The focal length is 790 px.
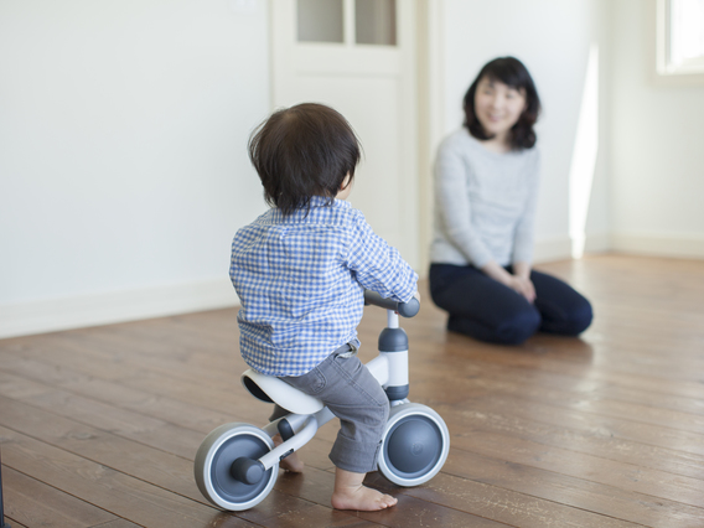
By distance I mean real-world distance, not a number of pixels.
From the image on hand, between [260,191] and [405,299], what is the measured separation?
85.0 inches

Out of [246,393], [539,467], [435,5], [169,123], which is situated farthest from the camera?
[435,5]

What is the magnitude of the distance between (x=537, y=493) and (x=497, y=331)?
42.5 inches

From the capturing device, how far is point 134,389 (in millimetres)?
2034

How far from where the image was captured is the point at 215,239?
3208 mm

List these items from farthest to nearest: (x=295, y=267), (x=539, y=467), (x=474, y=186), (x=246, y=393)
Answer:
(x=474, y=186)
(x=246, y=393)
(x=539, y=467)
(x=295, y=267)

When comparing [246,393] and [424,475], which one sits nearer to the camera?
[424,475]

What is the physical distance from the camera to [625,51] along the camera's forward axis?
4485mm

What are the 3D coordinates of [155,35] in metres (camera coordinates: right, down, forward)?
(-0.73, -0.85, 2.97)

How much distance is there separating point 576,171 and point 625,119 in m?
0.43

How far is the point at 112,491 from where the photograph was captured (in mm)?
1379

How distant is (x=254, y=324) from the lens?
4.07ft

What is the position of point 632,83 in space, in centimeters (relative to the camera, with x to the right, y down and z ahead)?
(159, -102, 446)

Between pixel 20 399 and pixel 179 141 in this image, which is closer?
pixel 20 399

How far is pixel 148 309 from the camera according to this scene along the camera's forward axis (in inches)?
120

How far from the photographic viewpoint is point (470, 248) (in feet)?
8.28

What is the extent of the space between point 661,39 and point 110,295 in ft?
10.5

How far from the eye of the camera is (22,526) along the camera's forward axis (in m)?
1.24

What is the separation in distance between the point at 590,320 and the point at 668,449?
101 centimetres

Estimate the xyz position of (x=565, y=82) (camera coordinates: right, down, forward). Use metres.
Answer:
(1.17, -1.00, 4.34)

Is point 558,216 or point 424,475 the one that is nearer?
point 424,475

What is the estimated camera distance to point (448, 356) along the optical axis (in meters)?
2.31

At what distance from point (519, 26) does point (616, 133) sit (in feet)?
3.13
